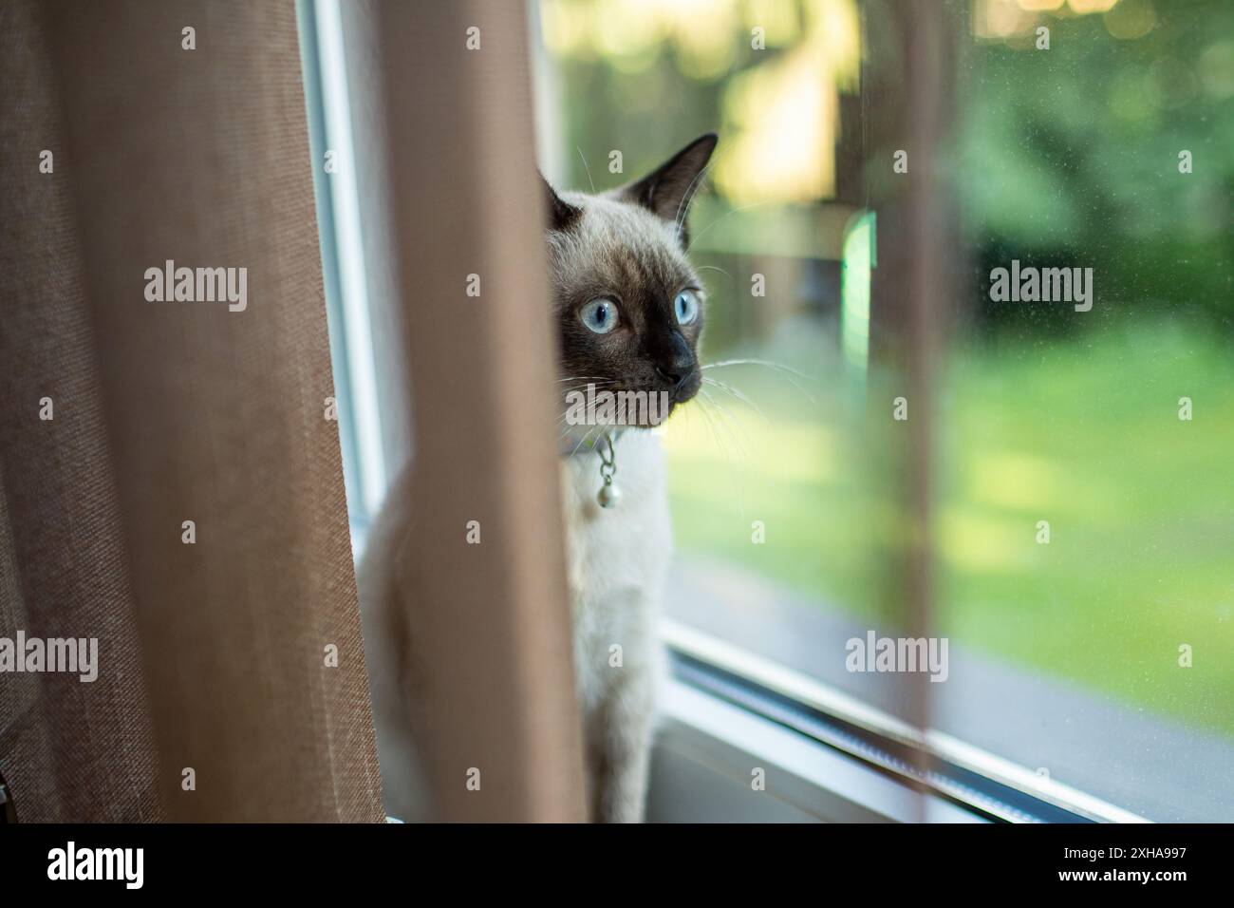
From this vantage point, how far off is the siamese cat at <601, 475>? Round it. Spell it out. fifty centimetres
